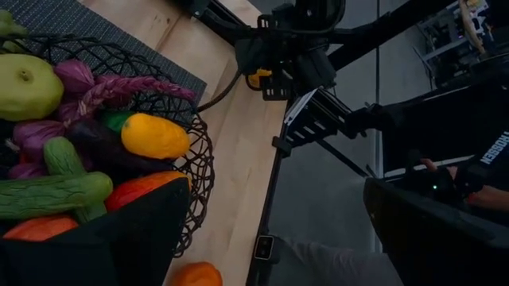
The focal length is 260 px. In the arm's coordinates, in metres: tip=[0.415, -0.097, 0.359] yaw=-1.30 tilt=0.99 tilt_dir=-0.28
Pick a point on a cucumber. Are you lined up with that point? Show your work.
Cucumber: pixel (48, 195)
Spot straight below the gripper: (107, 245)
Offset right in the image ≈ -0.083 m
Offset up in the image ≈ 0.031 m
Image right, in the arm's axes = (cos(yaw), sin(yaw)) = (cos(-1.30), sin(-1.30)) = (0.267, -0.964)
Image up, in the arm's axes = (-sin(yaw), cos(yaw)) = (0.964, 0.267)
Move = offset right × image right + offset up × image up = -0.083 × (0.267, -0.964) + 0.031 × (0.964, 0.267) = (0.008, 0.088) m
Goal = tip + move = (0.415, -0.097) + (0.008, 0.088) = (0.423, -0.009) m
Length of the move = √(0.008² + 0.088²) = 0.088 m
Lined up (within 0.02 m)? 0.088 ≥ 0.02, so no
